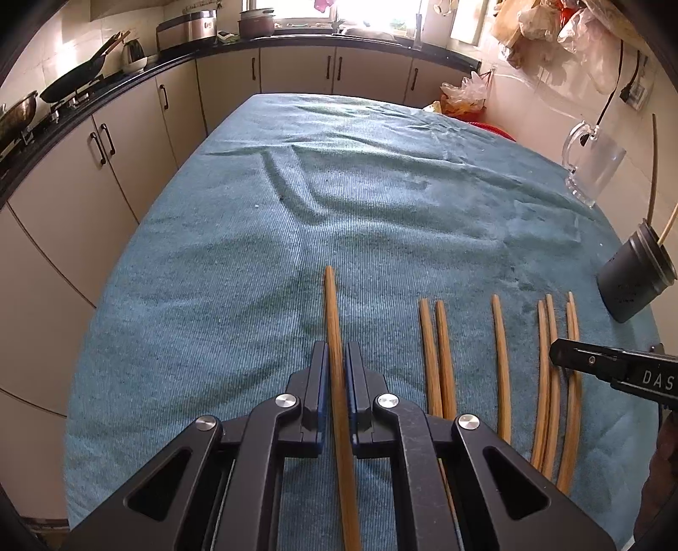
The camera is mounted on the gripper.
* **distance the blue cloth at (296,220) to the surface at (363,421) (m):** 0.14
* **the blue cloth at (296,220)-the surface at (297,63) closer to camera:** blue cloth at (296,220)
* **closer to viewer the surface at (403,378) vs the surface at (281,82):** surface at (403,378)
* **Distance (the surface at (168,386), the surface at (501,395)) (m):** 0.18
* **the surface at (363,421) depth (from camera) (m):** 0.07
